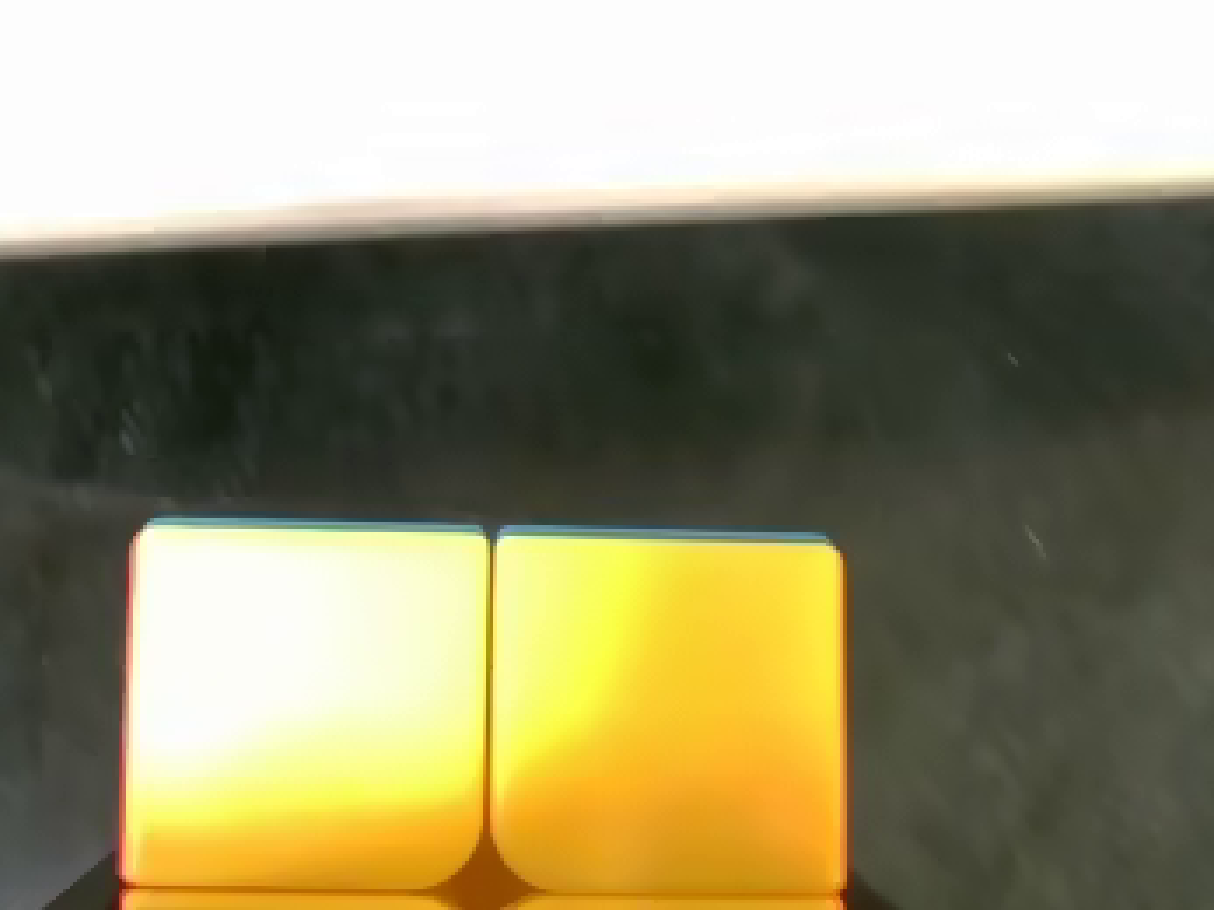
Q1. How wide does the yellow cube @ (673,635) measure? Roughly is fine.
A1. Probably around 0.03 m.

